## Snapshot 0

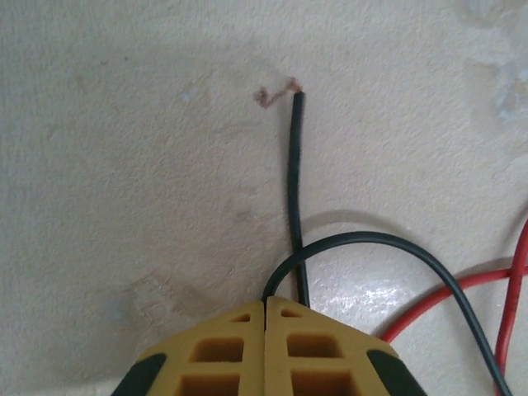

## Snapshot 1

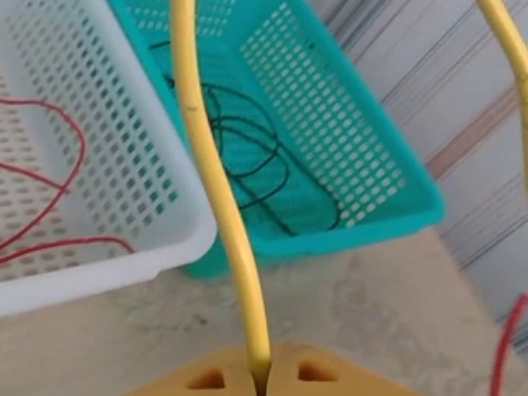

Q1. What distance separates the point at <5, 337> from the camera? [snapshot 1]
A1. 403mm

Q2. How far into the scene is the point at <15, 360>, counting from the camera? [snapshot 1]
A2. 399mm

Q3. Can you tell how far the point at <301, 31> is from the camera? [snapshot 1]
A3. 684mm

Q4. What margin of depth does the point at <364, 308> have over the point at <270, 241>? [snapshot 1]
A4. 177mm

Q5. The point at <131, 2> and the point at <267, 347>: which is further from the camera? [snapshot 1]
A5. the point at <131, 2>

